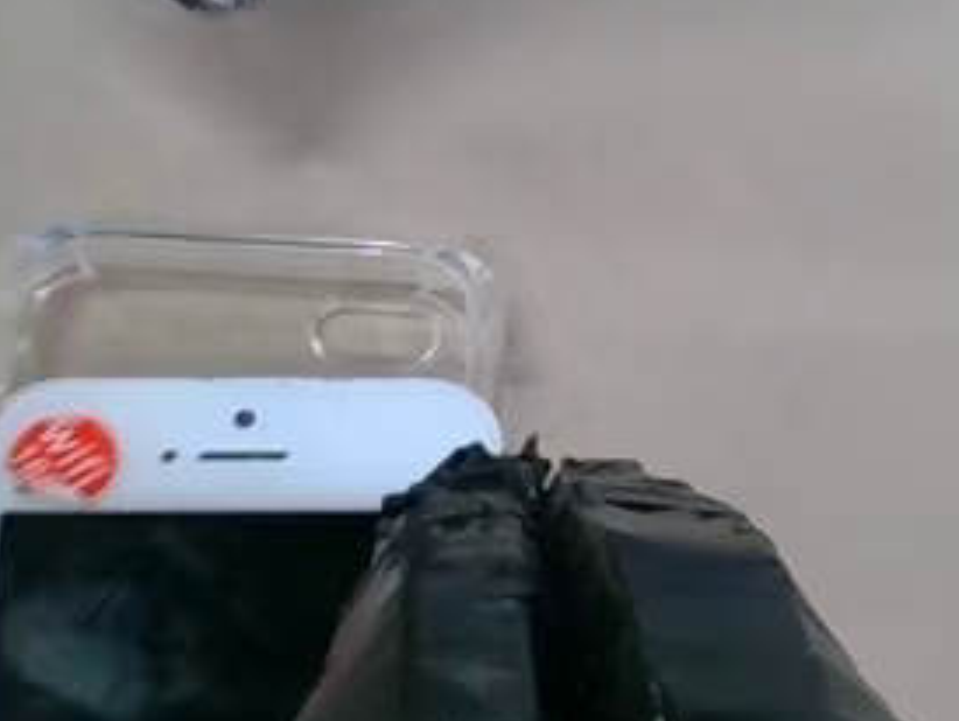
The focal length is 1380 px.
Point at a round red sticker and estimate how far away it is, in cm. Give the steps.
Location: (64, 456)
Edge pixels: (8, 458), (117, 458)
Size in the image = 117 − 8 = 109 px
Real size ≈ 1.2 cm
Distance = focal length × real size ÷ size in the image = 1380 × 1.2 ÷ 109 = 15.2 cm
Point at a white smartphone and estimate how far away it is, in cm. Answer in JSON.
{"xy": [166, 561], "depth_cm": 14.5}
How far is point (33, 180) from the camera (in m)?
0.179
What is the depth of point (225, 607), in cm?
14.4
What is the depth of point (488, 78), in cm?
19.6
